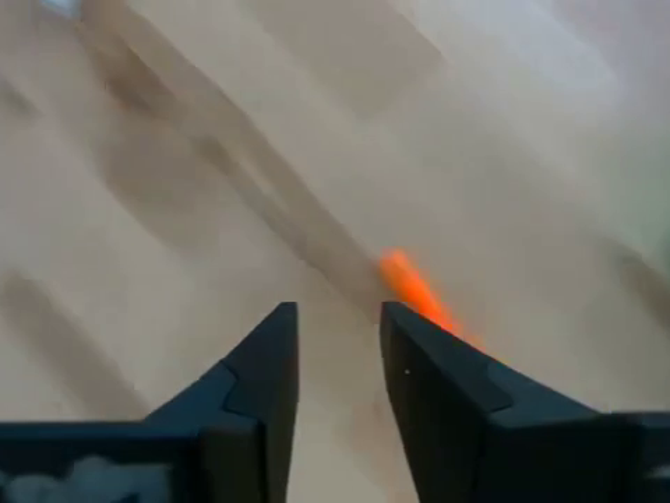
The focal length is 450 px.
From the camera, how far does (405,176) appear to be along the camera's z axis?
0.591 feet

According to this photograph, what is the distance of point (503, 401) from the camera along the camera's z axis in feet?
0.210

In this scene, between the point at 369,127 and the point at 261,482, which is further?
the point at 369,127

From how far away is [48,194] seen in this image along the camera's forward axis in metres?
0.173

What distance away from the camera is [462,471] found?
0.068 m

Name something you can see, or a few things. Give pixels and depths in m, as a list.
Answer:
- orange marker (416,296): 0.176 m

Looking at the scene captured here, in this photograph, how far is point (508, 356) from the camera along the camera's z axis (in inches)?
7.00

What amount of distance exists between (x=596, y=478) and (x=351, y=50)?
173 mm

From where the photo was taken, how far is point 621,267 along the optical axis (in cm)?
18.2

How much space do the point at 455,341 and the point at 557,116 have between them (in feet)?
0.451

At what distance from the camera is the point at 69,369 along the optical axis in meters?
0.169

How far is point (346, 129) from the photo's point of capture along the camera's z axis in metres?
0.180

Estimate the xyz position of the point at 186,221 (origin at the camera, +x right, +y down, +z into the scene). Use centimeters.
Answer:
(-5.8, -1.2, 17.5)

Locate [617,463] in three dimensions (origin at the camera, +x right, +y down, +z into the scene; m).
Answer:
(0.024, 0.018, 0.041)

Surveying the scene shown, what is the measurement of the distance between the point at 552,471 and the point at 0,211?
20.2cm

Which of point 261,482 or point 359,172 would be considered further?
point 359,172

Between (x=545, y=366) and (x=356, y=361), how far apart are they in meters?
0.072
